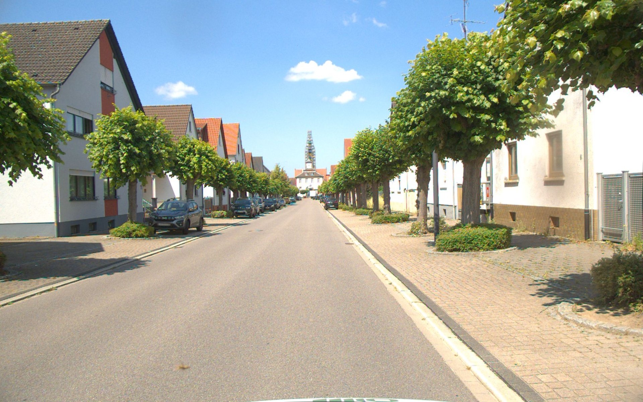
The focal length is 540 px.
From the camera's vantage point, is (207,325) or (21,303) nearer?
(207,325)

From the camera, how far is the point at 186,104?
47.9 metres

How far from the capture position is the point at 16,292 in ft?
31.7

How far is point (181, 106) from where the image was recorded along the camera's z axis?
47.8 m

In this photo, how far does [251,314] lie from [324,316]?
3.18ft

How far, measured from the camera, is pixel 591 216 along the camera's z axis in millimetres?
14248

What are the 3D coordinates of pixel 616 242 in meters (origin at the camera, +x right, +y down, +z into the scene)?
(3.77, 0.56, 7.05)

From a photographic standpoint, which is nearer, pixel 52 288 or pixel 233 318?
pixel 233 318

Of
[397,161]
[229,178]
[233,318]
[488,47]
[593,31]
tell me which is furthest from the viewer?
[229,178]

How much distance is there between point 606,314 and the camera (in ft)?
21.0

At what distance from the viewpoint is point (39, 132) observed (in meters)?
11.9

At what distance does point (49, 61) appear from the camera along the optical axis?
23.2m

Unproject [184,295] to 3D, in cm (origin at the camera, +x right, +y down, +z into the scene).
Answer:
(-226, 147, 855)

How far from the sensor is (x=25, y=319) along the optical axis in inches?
294

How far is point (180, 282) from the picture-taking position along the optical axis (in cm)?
1006

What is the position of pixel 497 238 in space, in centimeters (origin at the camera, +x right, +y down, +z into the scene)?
(420, 96, 1334)

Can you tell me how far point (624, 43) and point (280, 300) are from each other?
5334 mm

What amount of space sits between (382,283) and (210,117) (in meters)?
56.0

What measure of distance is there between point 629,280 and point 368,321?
327 cm

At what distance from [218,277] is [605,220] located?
32.4 feet

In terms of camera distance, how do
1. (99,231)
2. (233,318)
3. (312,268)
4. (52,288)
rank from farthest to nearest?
(99,231) → (312,268) → (52,288) → (233,318)

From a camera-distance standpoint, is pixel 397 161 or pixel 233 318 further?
pixel 397 161

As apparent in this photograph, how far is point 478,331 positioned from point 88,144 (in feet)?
65.4
